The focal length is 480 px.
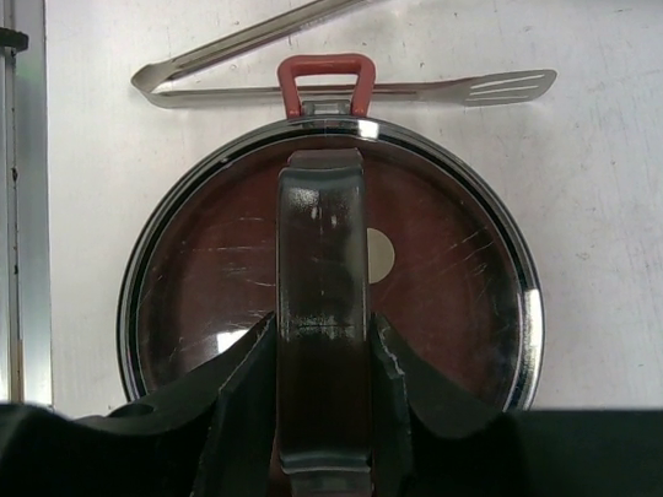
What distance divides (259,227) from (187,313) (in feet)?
0.127

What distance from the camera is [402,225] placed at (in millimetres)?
174

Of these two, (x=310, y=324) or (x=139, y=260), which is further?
(x=139, y=260)

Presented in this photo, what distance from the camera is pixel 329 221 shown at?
129 millimetres

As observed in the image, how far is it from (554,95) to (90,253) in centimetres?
33.3

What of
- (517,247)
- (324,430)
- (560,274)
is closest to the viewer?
(324,430)

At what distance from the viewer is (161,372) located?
16.0 centimetres

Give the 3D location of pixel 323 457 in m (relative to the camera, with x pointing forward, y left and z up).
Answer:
(0.118, 0.002, -0.052)

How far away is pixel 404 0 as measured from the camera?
0.351m

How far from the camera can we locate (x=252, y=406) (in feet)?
0.290

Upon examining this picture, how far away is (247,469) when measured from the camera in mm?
83

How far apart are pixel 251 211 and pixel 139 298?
4.7cm

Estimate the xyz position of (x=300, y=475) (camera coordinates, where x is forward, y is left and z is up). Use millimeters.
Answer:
(124, 8, -60)

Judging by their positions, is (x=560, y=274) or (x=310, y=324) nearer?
(x=310, y=324)

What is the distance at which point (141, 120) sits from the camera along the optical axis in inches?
13.38

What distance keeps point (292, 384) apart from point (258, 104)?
0.260 m

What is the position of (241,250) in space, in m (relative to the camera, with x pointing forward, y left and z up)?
(0.168, 0.031, -0.001)

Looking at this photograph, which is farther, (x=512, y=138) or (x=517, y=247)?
(x=512, y=138)

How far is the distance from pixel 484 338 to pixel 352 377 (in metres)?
0.062

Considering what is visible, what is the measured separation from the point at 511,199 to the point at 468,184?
170mm

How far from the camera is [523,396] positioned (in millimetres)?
152

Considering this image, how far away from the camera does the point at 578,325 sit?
0.982 ft

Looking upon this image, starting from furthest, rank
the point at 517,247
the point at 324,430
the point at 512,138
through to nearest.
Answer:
the point at 512,138 > the point at 517,247 > the point at 324,430
